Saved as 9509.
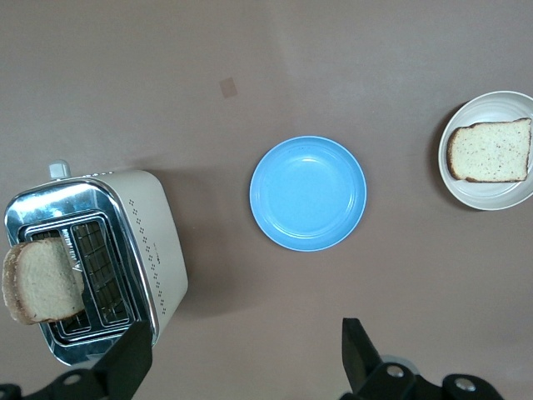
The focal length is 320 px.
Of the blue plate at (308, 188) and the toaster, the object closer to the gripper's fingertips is the toaster.
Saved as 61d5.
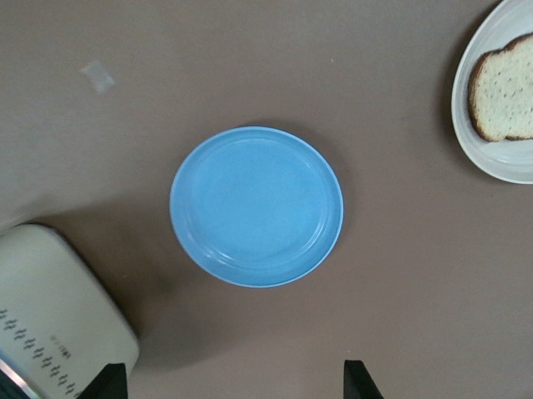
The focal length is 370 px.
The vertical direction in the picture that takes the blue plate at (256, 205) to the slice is up.
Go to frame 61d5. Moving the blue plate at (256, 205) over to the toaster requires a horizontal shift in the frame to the left.
